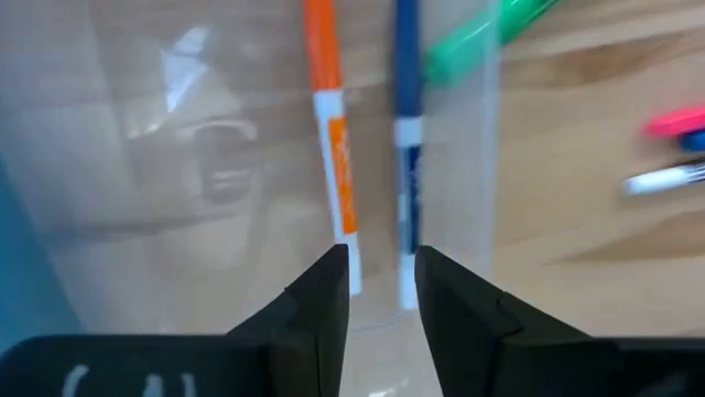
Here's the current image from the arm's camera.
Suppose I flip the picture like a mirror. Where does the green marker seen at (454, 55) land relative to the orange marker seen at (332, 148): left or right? left
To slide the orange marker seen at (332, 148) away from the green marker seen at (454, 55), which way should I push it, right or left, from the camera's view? left
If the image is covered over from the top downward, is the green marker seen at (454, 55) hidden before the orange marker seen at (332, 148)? yes
